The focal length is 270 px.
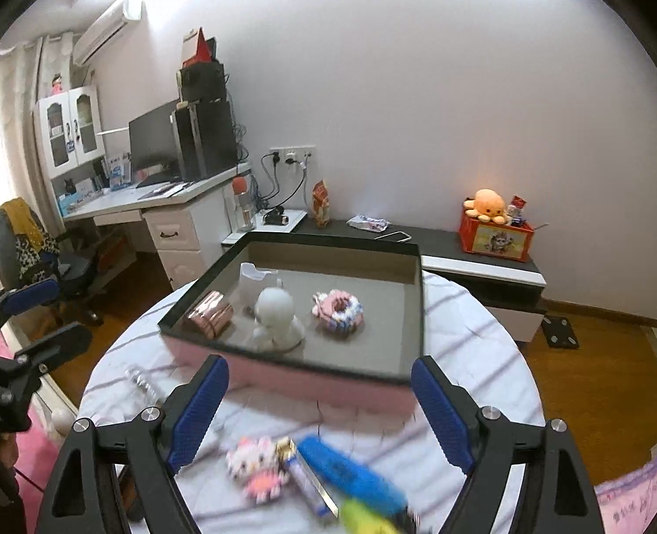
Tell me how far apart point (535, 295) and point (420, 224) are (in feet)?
2.204

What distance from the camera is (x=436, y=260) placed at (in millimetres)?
1036

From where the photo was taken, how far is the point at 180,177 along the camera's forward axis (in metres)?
1.174

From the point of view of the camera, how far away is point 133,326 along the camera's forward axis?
0.329 metres

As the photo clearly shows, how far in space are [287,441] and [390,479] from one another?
9.4 centimetres

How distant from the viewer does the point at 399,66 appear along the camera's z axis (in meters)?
0.927

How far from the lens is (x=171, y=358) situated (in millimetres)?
281

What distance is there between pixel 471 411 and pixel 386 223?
4.198ft

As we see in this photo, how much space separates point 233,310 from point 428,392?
283mm

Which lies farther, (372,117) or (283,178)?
(283,178)

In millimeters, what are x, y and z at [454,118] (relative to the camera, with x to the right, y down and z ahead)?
(567, -675, 990)

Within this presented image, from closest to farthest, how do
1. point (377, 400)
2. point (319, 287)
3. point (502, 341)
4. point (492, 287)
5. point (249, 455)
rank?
point (249, 455) < point (377, 400) < point (502, 341) < point (319, 287) < point (492, 287)

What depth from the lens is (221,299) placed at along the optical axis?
12.31 inches

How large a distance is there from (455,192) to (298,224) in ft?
2.648

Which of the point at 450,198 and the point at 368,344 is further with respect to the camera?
the point at 450,198

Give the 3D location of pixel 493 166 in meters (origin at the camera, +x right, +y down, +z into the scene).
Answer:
(0.777, -0.489, 1.042)

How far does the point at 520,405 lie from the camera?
0.663ft

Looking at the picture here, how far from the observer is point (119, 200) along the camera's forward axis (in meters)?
1.141

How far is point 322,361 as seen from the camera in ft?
0.912

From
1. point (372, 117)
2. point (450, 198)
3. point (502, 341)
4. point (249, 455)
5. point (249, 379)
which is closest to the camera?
point (249, 455)

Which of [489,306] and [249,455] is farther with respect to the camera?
[489,306]

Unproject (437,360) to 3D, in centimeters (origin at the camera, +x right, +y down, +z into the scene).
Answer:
(12.2, 10.1, 26.9)

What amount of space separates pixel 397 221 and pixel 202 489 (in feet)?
4.383
